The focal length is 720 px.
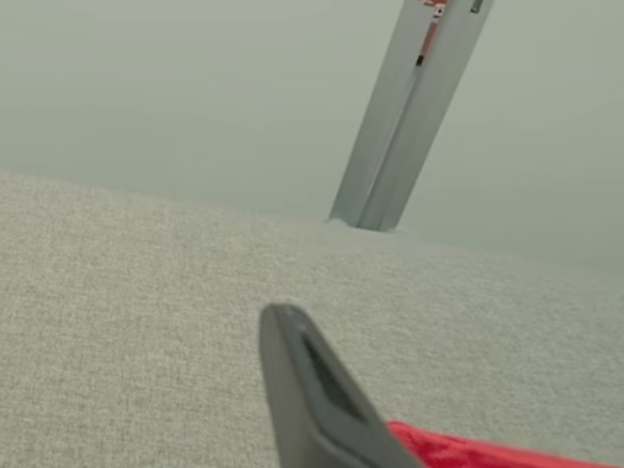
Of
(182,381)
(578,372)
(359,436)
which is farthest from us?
(578,372)

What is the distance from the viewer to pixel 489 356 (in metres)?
0.36

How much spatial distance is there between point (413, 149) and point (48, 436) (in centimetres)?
60.3

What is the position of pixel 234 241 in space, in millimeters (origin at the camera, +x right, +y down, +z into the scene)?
(-42, 4, 405)

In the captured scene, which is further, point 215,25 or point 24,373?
point 215,25

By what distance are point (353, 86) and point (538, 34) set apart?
0.547ft

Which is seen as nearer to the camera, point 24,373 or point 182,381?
point 24,373

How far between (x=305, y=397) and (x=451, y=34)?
0.69 m

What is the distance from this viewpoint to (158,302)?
1.041 ft

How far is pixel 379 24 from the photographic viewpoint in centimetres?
71.4

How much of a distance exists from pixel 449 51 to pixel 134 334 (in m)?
0.53

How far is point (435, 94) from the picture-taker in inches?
29.80

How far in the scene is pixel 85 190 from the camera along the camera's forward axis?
16.66 inches

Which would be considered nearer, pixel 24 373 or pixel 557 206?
pixel 24 373

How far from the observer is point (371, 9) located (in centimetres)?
70.6

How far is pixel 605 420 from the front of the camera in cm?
34.3

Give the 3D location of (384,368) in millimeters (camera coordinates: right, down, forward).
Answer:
(30, 58, 325)

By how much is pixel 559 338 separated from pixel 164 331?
0.674 feet

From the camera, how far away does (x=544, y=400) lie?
342 mm

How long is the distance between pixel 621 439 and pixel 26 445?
0.24 metres

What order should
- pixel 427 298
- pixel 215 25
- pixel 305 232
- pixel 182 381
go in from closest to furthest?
pixel 182 381
pixel 427 298
pixel 305 232
pixel 215 25

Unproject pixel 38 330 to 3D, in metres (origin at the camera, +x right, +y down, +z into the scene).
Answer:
(-0.109, 0.039, 0.274)

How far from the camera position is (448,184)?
2.639 feet
